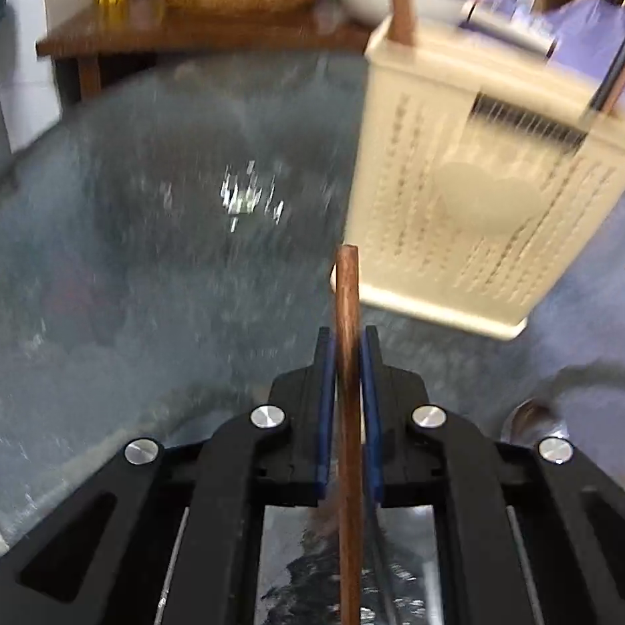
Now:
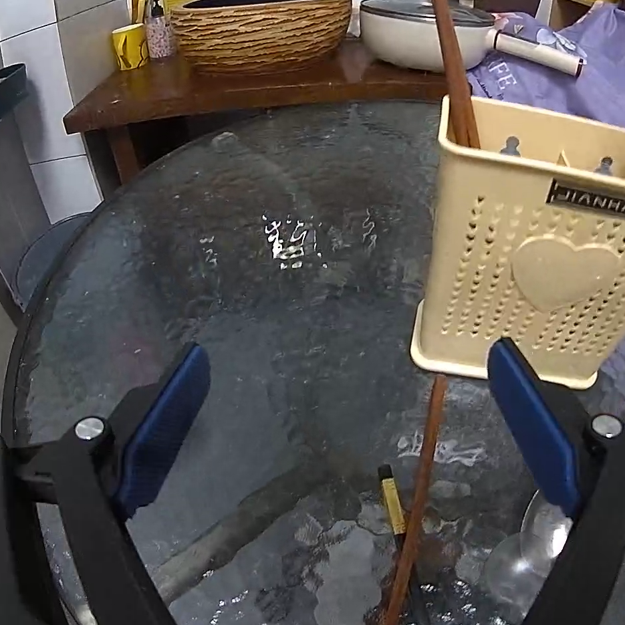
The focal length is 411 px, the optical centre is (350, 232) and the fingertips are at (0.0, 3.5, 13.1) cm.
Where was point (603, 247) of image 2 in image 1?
[528, 176]
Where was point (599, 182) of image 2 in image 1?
[526, 96]
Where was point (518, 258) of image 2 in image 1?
[441, 171]
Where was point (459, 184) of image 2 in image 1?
[385, 88]
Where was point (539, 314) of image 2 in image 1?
[461, 241]
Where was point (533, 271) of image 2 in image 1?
[456, 186]
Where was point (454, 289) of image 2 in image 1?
[377, 199]
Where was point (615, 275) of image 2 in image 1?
[539, 212]
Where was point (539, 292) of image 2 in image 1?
[461, 215]
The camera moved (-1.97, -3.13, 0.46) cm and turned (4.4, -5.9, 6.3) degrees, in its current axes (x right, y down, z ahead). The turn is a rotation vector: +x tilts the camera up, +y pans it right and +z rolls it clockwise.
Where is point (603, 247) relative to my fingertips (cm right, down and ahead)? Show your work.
In image 1: (528, 176)
Lens distortion: too large to triangulate
Depth ≈ 16.6 cm
Right of the camera ≈ 11.9 cm
Down from the camera ≈ 0.7 cm
From the fingertips = (right, down, depth) - fingertips = (11.9, 0.7, 16.6) - (0.0, 3.5, 13.1) = (11.9, -2.8, 3.5) cm
Between the fingers? no
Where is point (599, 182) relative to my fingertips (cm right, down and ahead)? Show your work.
In image 1: (526, 96)
Lens distortion: too large to triangulate
Depth ≈ 14.6 cm
Right of the camera ≈ 10.3 cm
Down from the camera ≈ -2.1 cm
From the fingertips = (right, down, depth) - fingertips = (10.3, -2.1, 14.6) - (0.0, 3.5, 13.1) = (10.3, -5.6, 1.5) cm
Between the fingers? no
